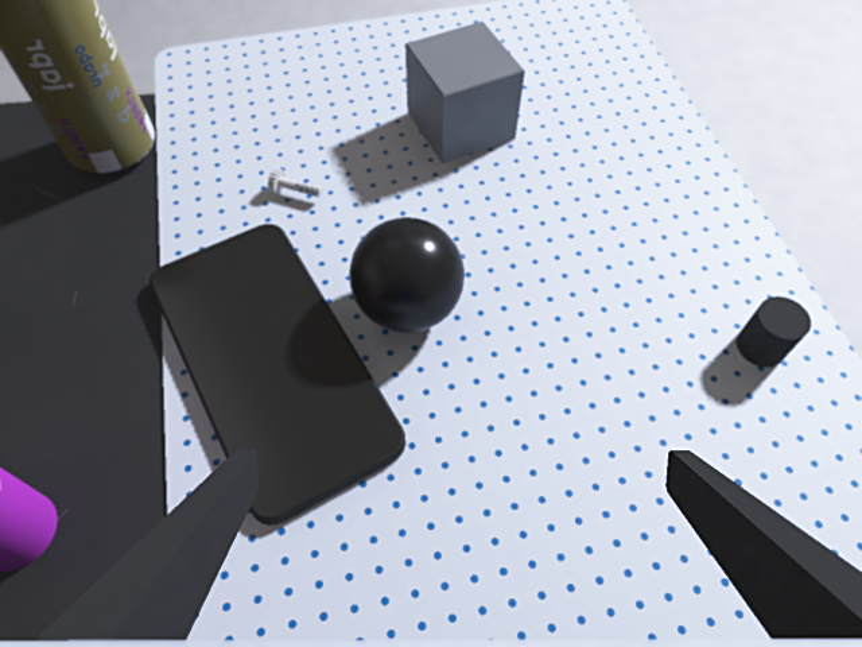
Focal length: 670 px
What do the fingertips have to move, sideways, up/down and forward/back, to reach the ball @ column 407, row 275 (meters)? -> Left: 0.017 m / up: 0.028 m / forward: 0.148 m
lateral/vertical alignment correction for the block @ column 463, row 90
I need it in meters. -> Right: 0.013 m / up: 0.120 m
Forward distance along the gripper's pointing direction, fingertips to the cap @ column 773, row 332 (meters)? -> Approx. 0.153 m
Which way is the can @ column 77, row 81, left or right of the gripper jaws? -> Left
